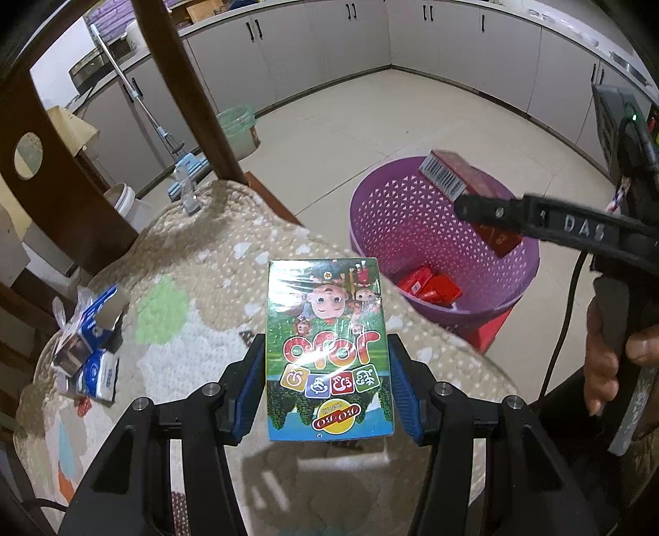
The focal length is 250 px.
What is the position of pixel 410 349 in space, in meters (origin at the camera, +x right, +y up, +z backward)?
(0.055, -0.049, -0.156)

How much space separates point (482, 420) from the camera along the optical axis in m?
0.06

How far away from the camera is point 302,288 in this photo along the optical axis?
0.380 feet

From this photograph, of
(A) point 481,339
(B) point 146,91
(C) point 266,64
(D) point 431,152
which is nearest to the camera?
(D) point 431,152

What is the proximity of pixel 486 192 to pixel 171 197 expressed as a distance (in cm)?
125.8

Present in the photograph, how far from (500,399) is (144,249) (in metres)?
0.38

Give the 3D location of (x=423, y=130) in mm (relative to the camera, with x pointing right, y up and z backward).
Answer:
(462, 693, -1022)

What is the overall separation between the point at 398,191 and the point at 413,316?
8.20 inches

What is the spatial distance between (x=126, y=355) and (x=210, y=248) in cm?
15.4

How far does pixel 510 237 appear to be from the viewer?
13.3cm

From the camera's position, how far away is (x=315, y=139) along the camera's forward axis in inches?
42.84

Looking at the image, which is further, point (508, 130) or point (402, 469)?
point (508, 130)

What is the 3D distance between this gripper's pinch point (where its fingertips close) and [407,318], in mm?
67

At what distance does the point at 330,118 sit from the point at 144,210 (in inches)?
39.94

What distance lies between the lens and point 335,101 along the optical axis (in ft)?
4.29

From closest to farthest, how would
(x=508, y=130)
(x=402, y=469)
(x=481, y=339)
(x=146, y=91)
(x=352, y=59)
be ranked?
(x=402, y=469) < (x=481, y=339) < (x=146, y=91) < (x=508, y=130) < (x=352, y=59)

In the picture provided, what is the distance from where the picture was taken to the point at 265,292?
201 mm

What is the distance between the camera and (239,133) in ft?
3.25

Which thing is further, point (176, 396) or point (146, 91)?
point (146, 91)

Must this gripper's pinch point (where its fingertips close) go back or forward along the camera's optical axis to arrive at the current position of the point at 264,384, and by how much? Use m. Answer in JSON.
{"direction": "back", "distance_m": 0.032}

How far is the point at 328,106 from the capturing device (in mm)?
1272

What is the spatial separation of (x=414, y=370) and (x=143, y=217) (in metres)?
0.95

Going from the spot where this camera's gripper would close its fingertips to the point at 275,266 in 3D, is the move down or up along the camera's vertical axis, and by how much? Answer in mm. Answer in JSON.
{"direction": "up", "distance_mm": 39}

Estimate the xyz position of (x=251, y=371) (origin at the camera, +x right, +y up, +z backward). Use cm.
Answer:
(-2.9, -3.6, -8.7)

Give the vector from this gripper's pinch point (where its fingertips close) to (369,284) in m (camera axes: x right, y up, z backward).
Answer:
(0.020, 0.030, 0.012)

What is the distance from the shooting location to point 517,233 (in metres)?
0.11

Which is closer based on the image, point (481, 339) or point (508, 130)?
point (481, 339)
